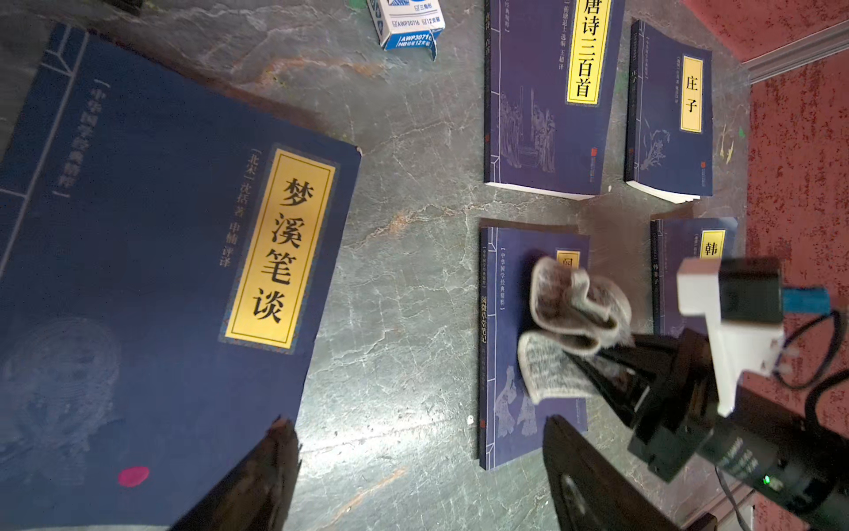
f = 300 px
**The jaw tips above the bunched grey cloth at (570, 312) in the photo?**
no

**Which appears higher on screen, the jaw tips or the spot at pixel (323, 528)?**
the jaw tips

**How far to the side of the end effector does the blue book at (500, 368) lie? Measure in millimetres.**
67 millimetres to the right

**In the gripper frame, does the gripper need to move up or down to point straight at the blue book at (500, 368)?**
down

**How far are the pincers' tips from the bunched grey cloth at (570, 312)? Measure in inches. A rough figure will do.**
8 inches

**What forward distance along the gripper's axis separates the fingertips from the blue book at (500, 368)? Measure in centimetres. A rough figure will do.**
13 centimetres

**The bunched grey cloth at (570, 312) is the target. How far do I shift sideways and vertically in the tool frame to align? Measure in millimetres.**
126 millimetres to the right, then 60 millimetres down

